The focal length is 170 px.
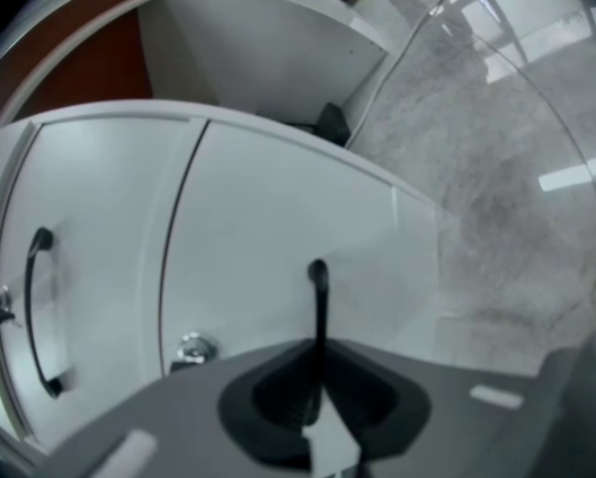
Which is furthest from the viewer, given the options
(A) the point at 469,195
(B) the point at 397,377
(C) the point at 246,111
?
(C) the point at 246,111

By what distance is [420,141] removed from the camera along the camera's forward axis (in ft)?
0.730

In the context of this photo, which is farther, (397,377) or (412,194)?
(412,194)

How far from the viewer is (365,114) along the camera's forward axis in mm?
378

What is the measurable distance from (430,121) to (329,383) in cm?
37.0

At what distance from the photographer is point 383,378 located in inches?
1.85

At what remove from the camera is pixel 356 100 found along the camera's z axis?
17.35 inches

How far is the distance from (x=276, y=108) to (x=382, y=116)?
43.1cm

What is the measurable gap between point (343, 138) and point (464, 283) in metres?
0.450

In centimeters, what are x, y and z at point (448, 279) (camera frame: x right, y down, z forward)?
(18.2, 4.5, 15.5)

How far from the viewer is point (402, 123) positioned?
262 mm

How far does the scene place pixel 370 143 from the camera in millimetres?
354

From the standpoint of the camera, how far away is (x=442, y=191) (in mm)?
183

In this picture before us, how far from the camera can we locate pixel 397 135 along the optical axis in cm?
27.4

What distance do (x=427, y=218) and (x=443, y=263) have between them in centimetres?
6.1

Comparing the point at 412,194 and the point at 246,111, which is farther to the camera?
the point at 246,111

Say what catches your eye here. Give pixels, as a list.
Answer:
- round lock [193, 352]
- bottom drawer [282, 239]

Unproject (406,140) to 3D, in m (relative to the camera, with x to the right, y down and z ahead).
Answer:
(0.190, -0.185, 0.252)
